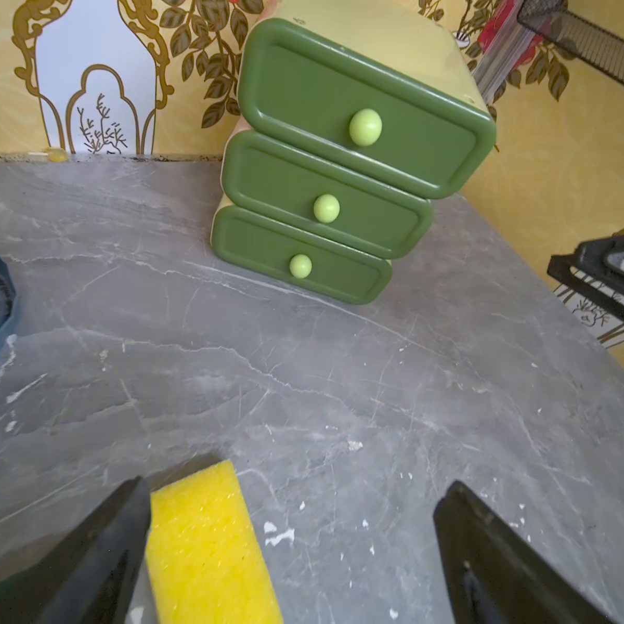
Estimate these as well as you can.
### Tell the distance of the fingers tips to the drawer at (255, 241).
Roughly 29.6cm.

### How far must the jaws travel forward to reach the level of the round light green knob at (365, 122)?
Roughly 21.7cm.

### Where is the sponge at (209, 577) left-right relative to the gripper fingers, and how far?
Left by 5.0cm.

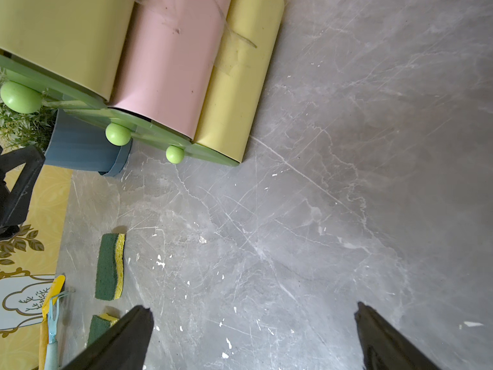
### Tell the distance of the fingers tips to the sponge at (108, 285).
Roughly 40.7cm.

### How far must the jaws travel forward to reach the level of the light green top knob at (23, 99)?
Roughly 11.4cm.

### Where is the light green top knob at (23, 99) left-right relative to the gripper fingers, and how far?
Left by 17.3cm.

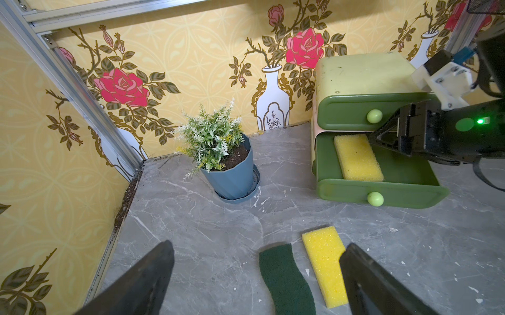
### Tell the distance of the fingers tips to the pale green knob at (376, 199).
Roughly 26.5cm.

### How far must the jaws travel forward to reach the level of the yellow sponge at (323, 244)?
Roughly 16.9cm.

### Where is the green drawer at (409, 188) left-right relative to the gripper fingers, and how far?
Right by 22.8cm.

